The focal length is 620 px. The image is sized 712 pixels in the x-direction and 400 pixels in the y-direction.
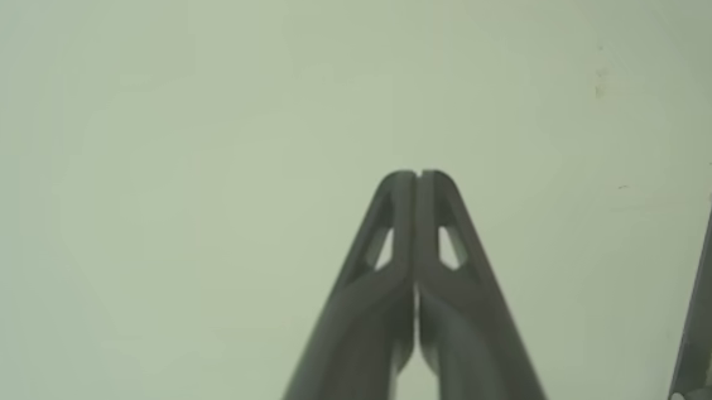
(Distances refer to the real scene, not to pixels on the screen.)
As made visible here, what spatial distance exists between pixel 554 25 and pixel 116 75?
408 millimetres

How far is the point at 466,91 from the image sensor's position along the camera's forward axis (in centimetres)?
60.3

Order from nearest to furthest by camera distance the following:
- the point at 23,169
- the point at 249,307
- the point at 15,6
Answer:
the point at 15,6
the point at 23,169
the point at 249,307

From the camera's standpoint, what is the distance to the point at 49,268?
0.689m

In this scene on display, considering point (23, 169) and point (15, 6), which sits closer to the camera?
point (15, 6)

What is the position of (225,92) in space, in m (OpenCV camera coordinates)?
(-0.121, -0.102, 0.597)

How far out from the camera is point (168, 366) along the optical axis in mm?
777

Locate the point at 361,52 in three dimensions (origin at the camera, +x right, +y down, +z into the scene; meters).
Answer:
(0.005, -0.139, 0.579)

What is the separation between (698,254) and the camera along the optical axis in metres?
0.725

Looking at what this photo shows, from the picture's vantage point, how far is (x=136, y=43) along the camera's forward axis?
1.870ft

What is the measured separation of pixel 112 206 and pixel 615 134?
525mm

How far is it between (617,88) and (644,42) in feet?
0.175

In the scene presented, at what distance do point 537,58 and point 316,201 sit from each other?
0.271 meters

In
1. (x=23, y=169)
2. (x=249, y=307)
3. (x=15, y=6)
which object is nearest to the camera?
(x=15, y=6)

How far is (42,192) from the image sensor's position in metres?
0.643

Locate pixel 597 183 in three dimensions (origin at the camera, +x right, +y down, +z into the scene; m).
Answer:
(0.270, -0.019, 0.665)

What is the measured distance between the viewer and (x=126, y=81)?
0.589m

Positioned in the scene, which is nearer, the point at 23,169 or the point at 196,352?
the point at 23,169

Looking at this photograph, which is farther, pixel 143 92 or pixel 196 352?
pixel 196 352

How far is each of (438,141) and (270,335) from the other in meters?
0.314

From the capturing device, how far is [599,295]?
75.4cm

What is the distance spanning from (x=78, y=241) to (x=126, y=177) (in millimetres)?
95

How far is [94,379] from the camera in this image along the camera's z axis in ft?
2.549
